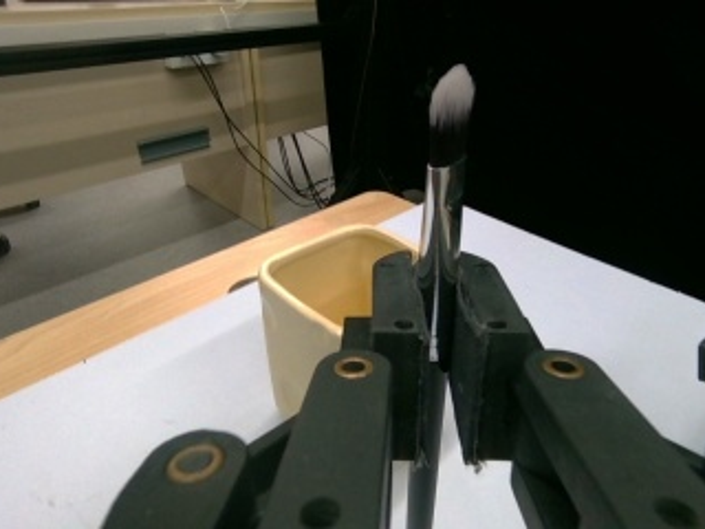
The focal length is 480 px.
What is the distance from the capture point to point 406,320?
81mm

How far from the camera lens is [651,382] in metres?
0.317

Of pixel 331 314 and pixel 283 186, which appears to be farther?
pixel 283 186

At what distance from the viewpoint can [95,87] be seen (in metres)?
1.226

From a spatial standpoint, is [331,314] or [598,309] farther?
[598,309]

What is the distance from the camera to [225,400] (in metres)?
0.314

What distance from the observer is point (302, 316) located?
21.5 cm

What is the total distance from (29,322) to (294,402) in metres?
1.399

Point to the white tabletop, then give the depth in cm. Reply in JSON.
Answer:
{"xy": [78, 439], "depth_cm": 29.0}

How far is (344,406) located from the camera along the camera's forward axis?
62mm

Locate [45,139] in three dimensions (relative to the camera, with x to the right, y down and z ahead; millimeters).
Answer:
(-750, -305, 1214)

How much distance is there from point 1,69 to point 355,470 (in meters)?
1.033

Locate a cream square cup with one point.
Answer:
(318, 298)

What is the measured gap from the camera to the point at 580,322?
37.2cm

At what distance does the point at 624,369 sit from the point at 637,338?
0.042 meters

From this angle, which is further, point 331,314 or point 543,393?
point 331,314

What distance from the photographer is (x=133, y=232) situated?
70.23 inches

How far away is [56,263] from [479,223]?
5.089ft

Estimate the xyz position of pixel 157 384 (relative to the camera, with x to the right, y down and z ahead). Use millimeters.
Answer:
(-129, 80, 326)

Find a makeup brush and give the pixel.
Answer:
(441, 188)
